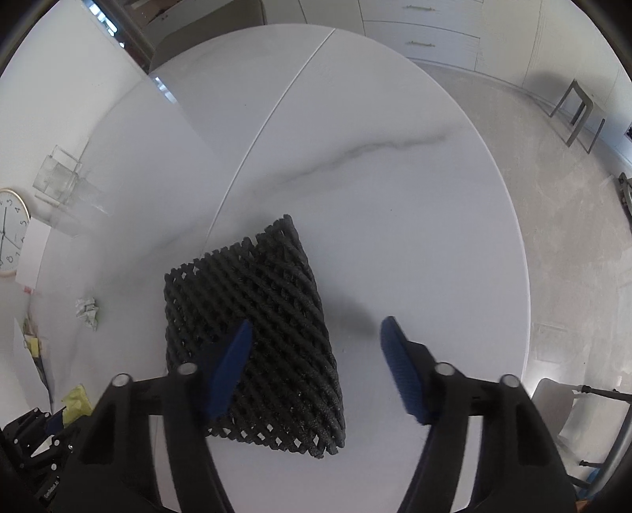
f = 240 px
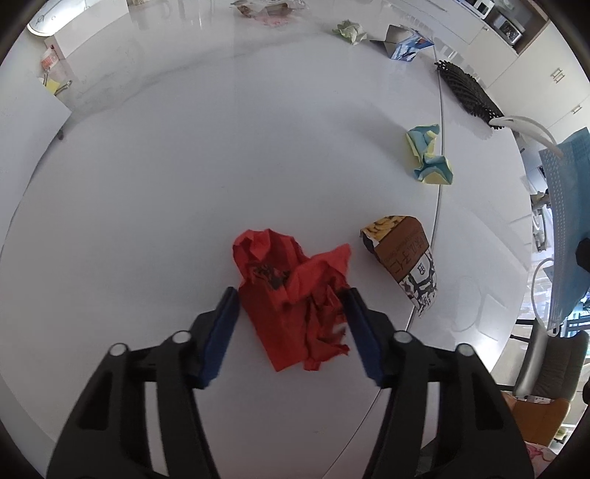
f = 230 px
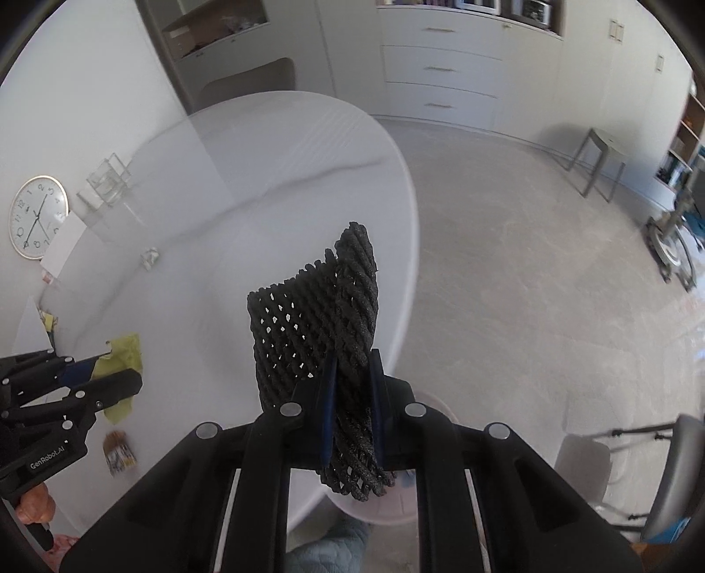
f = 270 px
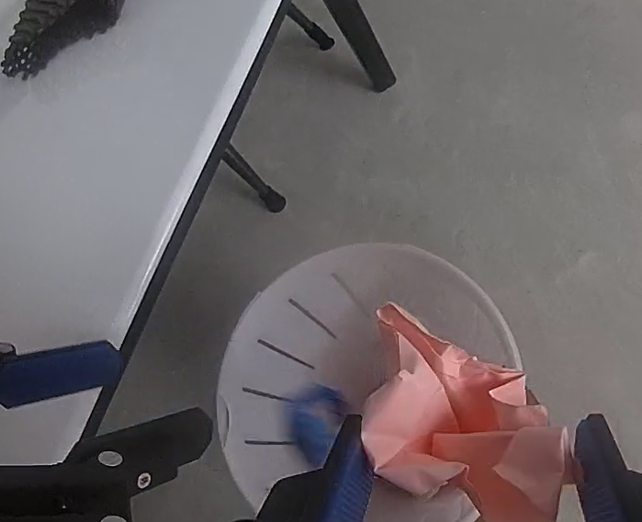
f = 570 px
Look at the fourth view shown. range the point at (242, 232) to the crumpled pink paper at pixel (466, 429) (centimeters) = 105.5
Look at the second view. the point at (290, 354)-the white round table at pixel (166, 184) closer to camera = point at (290, 354)
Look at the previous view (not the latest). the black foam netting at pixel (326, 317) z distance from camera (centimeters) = 13.5
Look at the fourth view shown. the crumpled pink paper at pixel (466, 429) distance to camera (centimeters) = 11.2
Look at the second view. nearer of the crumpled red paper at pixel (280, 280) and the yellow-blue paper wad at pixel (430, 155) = crumpled red paper
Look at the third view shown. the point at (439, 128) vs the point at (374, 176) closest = point at (374, 176)
